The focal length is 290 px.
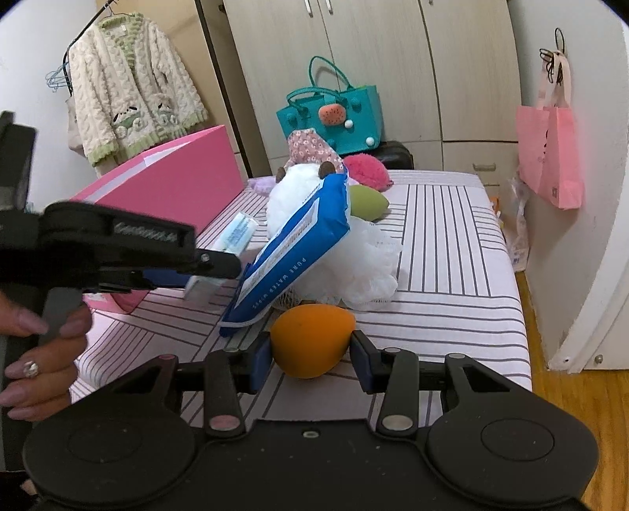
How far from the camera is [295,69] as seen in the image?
86.3 cm

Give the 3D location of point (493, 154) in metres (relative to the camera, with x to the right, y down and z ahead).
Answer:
(0.694, -0.447, 0.888)

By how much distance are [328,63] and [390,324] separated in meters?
0.998

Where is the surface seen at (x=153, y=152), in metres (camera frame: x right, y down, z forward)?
(-0.276, -0.210, 0.431)

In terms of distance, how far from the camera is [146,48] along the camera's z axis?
0.774m

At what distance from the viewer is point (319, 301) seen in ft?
0.635

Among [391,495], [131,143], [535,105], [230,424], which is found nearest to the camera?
[391,495]

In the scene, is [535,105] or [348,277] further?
[535,105]

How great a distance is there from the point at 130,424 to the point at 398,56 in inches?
43.18

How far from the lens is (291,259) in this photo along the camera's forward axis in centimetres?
15.6

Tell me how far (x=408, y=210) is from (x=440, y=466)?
0.273 meters

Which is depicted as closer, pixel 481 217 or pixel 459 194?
pixel 481 217

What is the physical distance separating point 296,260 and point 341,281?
0.136 ft

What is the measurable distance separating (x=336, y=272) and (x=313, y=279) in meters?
0.015

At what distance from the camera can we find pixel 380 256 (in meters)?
0.184

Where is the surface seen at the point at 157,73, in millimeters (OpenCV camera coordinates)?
(-617, -800, 857)

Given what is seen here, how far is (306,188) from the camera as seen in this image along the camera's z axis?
221 millimetres

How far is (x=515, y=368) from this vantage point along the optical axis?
4.97 inches

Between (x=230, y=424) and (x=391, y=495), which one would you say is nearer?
(x=391, y=495)

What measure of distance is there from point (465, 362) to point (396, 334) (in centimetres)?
8.2

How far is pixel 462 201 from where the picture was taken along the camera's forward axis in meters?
0.278

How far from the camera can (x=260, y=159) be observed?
120.7cm

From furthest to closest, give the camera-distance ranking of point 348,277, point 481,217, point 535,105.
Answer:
point 535,105 → point 481,217 → point 348,277
